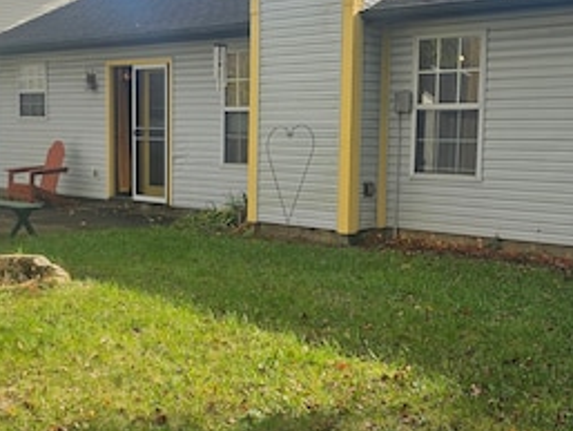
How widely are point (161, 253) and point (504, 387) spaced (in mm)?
5088

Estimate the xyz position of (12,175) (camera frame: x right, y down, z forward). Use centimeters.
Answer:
(-443, -65, 1375)

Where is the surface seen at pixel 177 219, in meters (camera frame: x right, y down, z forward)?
(-1.51, 0.06, 11.75)

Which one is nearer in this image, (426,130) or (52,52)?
(426,130)

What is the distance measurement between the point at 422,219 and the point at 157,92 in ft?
17.1

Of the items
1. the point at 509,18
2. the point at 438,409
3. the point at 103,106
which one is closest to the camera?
the point at 438,409

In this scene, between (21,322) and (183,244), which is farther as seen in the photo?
(183,244)

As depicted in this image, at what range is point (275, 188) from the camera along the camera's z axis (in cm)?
1035

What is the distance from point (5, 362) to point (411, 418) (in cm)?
241

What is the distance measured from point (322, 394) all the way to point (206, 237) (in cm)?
584

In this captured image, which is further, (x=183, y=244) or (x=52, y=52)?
(x=52, y=52)

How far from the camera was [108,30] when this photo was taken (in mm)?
12695

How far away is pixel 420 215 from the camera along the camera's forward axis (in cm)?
961

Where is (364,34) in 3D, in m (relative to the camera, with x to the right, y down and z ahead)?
(0.89, -2.04, 9.43)

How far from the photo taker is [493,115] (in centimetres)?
885

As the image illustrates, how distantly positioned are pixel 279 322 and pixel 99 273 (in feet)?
7.88

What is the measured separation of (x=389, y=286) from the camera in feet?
23.6

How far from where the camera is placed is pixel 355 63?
369 inches

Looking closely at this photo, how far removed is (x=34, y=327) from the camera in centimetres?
568

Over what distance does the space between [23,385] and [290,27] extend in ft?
21.0

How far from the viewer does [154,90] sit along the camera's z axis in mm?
12922

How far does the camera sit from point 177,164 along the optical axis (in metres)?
12.2

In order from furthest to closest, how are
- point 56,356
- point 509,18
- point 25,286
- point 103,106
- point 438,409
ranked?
1. point 103,106
2. point 509,18
3. point 25,286
4. point 56,356
5. point 438,409
